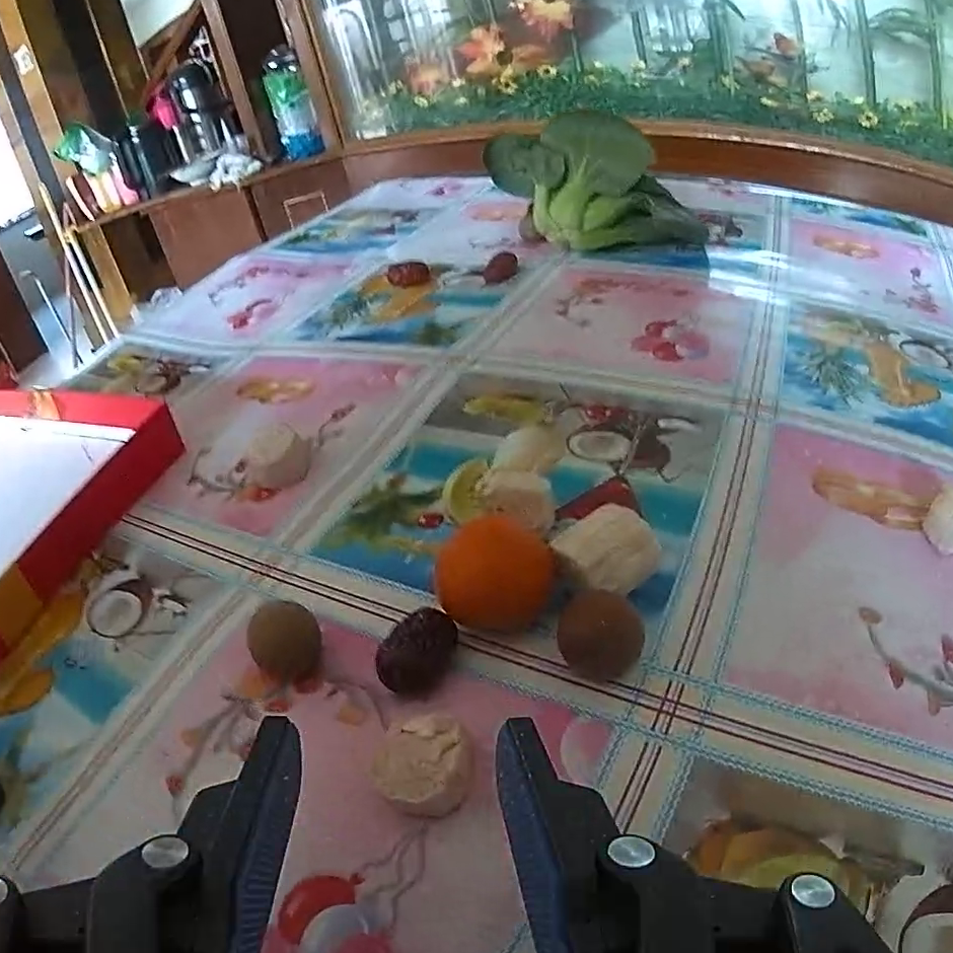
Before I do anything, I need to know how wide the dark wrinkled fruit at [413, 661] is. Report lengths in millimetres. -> 19 mm
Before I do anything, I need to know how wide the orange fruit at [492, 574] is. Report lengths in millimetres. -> 32 mm
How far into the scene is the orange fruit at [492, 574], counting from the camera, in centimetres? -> 16.4 cm
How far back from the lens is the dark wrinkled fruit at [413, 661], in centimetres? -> 16.5 cm
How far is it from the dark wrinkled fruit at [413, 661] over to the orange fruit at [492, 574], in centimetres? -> 3.1 cm
